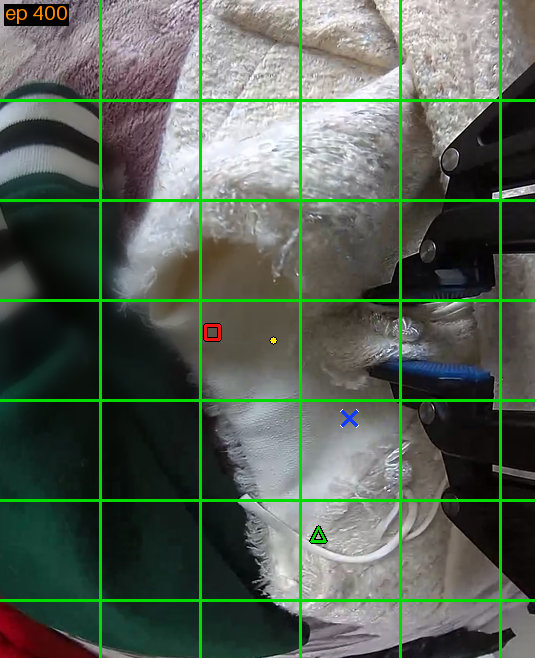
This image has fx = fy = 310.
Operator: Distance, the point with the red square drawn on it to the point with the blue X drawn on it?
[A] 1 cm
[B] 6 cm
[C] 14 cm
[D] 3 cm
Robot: B
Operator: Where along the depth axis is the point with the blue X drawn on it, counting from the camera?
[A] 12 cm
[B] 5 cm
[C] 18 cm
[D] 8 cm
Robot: A
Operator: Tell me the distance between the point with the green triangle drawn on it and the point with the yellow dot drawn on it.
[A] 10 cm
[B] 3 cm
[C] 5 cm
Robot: A
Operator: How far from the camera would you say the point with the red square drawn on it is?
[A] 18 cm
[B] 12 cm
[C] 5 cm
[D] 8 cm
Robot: B
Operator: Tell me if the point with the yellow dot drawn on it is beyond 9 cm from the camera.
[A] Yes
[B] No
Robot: A
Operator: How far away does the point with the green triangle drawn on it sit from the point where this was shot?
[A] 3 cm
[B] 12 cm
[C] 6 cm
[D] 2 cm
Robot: B
